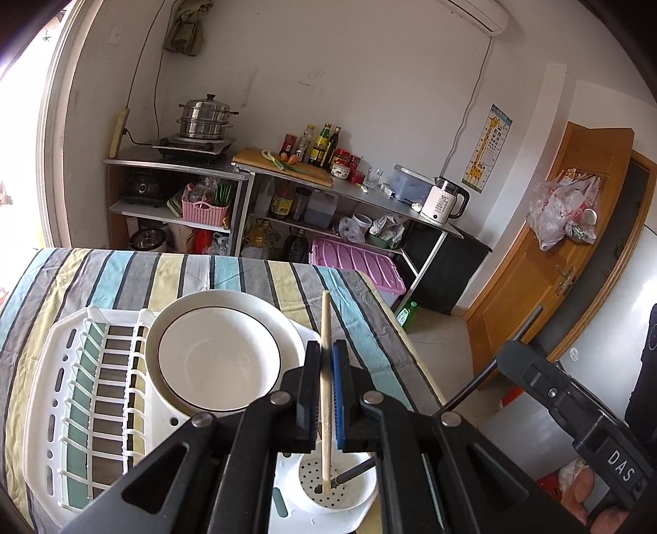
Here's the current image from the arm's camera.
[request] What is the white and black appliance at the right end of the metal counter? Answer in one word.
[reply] Kettle
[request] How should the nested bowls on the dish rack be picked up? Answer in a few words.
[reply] Grip the rim, keep level
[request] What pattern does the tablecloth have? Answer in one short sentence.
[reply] It has wide stripes in grey, blue and cream.
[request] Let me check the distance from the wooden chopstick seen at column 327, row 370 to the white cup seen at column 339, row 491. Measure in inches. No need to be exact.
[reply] 7
